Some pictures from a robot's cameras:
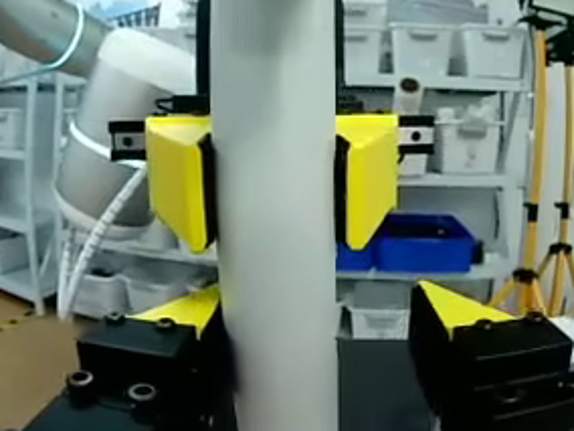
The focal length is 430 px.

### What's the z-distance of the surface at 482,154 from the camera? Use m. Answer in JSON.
{"result_m": 1.65}

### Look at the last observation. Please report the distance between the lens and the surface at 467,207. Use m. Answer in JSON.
{"result_m": 2.22}

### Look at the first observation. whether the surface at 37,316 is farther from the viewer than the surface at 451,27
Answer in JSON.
{"result": true}

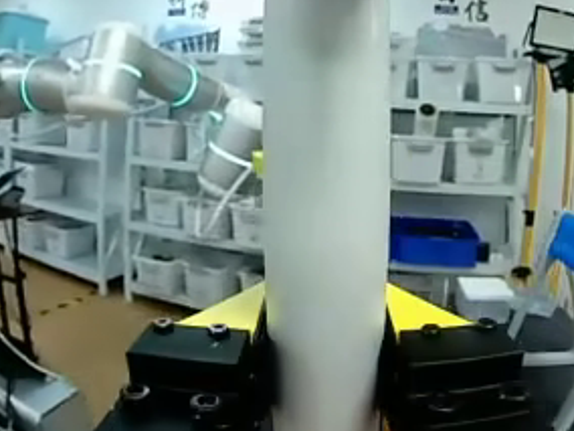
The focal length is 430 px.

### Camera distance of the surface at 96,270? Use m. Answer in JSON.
{"result_m": 2.85}

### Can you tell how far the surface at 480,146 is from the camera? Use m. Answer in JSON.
{"result_m": 1.93}

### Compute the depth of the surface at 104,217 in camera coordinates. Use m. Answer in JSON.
{"result_m": 2.73}

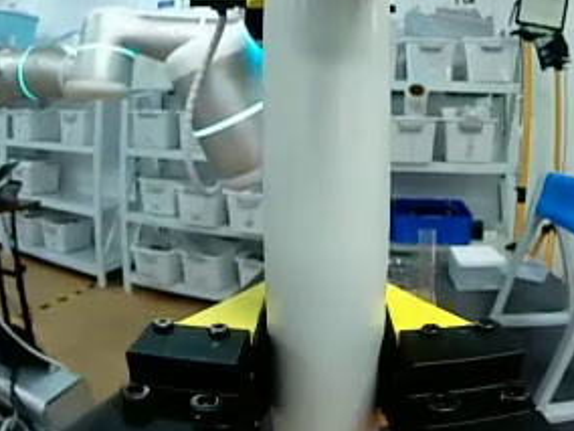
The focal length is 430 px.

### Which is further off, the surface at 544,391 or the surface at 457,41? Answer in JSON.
{"result": "surface at 457,41"}

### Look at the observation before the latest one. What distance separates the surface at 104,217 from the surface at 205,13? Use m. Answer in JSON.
{"result_m": 1.64}

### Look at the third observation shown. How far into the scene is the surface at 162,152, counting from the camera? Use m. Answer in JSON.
{"result_m": 2.51}

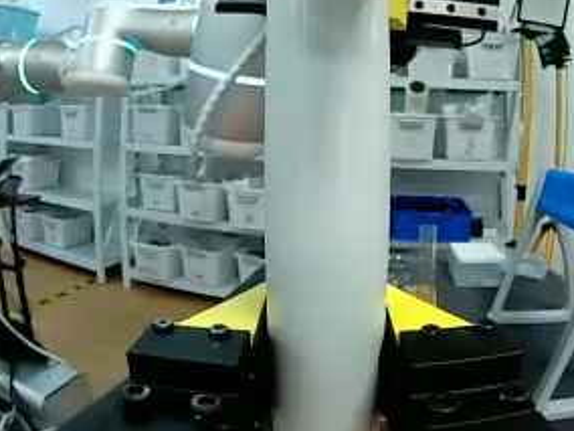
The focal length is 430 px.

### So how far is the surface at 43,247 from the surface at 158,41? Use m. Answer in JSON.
{"result_m": 2.82}

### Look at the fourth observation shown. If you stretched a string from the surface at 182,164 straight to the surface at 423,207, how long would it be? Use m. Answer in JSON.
{"result_m": 1.69}

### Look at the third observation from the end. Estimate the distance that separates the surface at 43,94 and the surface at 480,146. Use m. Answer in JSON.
{"result_m": 1.88}

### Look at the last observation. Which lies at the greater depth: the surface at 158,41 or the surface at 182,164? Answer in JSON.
{"result": "surface at 182,164"}

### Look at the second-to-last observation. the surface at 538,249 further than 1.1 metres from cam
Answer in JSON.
{"result": true}

